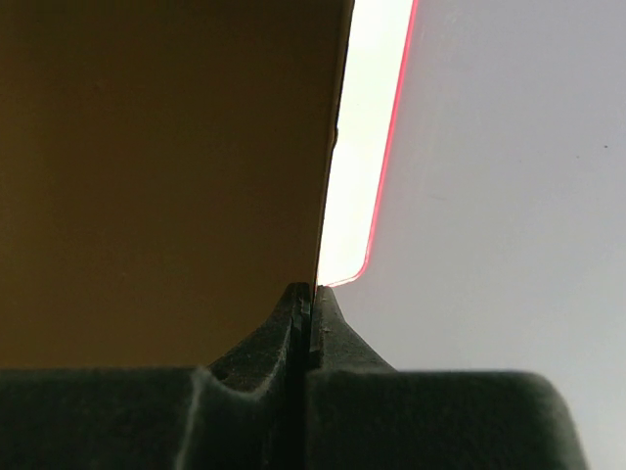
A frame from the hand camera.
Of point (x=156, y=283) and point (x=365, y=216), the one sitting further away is point (x=365, y=216).
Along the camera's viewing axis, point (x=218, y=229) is 6.8in out.
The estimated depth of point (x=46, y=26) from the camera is 6.5in.
